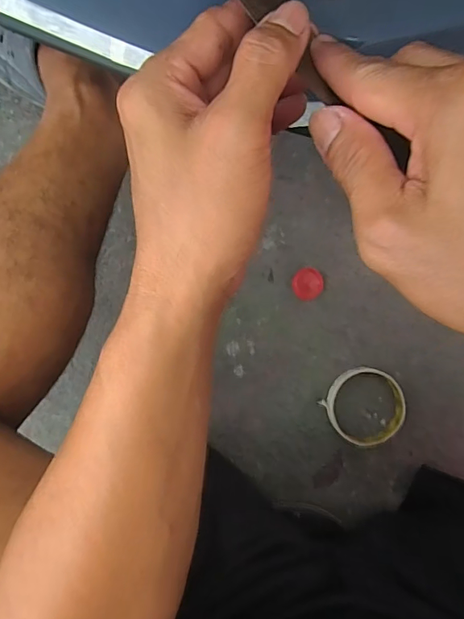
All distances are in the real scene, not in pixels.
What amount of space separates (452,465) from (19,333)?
473mm

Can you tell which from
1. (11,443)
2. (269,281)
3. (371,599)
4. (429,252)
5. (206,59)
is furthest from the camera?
(269,281)

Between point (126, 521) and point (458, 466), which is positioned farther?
point (458, 466)

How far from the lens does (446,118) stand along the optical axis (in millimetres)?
137

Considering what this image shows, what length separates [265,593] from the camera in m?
0.322

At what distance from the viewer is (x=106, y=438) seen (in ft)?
0.618

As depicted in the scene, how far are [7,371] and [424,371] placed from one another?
41.2 cm

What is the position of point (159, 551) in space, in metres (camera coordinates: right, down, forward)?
(-0.034, 0.114, 0.205)

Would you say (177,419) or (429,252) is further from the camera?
(177,419)

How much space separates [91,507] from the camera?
18.9cm

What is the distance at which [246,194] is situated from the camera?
165 millimetres

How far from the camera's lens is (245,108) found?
0.157 m

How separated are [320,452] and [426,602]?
0.174 m

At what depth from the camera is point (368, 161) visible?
16.6 cm

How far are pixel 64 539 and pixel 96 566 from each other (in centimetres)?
1.9

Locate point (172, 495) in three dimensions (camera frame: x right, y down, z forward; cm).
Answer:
(-2.9, 8.9, 20.7)

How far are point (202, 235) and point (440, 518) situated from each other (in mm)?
370

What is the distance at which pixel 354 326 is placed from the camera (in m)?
0.481

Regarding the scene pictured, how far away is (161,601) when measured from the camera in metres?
0.216

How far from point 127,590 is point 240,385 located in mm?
300

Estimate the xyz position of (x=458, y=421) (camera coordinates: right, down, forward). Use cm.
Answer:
(25.6, 12.7, 49.0)

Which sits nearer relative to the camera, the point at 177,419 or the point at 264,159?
the point at 264,159

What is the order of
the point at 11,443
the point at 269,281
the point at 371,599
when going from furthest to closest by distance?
the point at 269,281
the point at 371,599
the point at 11,443
